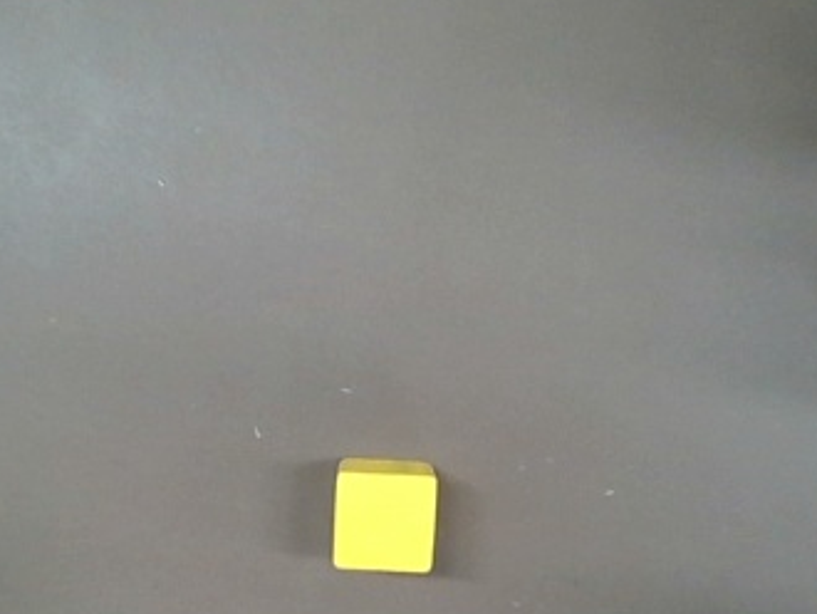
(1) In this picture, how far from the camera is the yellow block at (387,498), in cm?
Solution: 47.9cm.
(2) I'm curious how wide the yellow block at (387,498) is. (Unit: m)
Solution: 0.049m.
